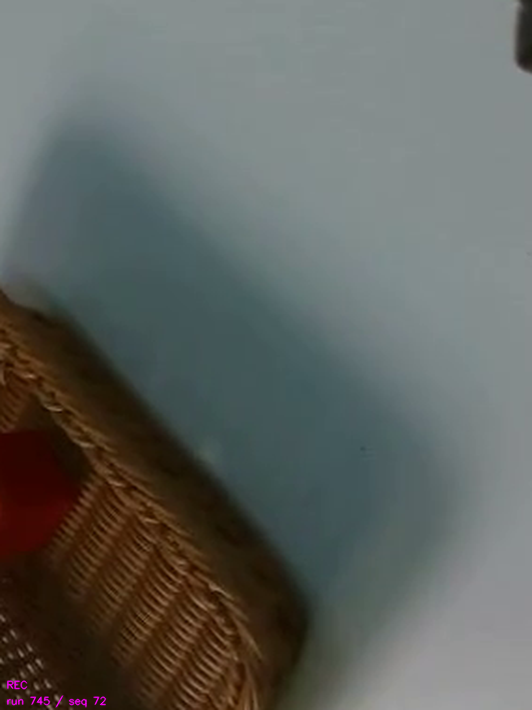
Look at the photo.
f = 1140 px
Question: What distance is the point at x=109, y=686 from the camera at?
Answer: 23.8 inches

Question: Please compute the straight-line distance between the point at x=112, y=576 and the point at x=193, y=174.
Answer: 8.4 inches

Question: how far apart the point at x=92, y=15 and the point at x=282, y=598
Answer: 12.2 inches

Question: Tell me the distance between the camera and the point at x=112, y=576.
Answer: 23.5 inches

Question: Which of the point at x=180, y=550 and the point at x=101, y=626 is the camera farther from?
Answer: the point at x=101, y=626

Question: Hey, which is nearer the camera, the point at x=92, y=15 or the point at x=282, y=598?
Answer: the point at x=282, y=598

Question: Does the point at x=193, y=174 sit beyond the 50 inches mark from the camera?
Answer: no

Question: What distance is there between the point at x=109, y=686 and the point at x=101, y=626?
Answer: 1.3 inches

